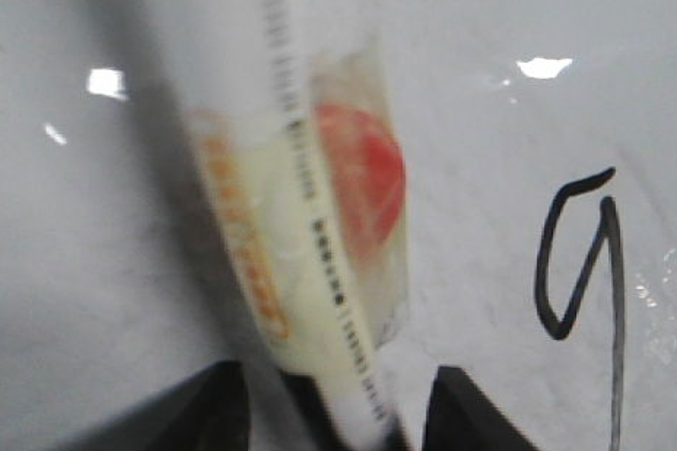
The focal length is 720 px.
### What's the left/right, up/down, in/out move that gets the jaws onto the marker @ (x=298, y=238)? Roughly is fine.
1 cm to the left, 3 cm up and 1 cm forward, gripper frame.

